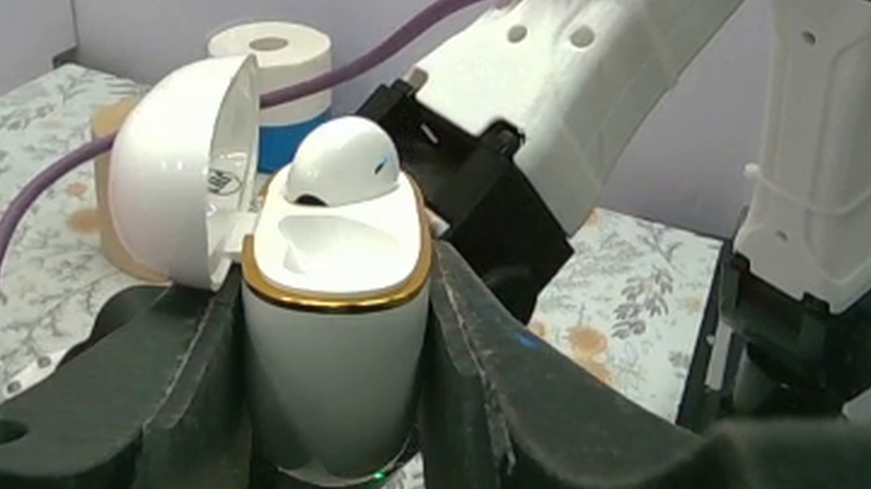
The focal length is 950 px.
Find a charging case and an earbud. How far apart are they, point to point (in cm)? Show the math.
Charging case: at (335, 277), depth ≈ 10.8 cm
Earbud: at (347, 158), depth ≈ 12.9 cm
Offset in the image plane ≈ 1.3 cm
Depth offset = 12.9 − 10.8 = 2.1 cm
Total distance = √(offset in the image plane² + depth offset²) = √(1.3² + 2.1²) = 2.5 cm
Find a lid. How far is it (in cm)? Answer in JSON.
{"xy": [185, 151], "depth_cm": 10.4}
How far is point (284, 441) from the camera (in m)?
0.11
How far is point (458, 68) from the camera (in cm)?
31.4
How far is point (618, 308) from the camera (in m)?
0.71
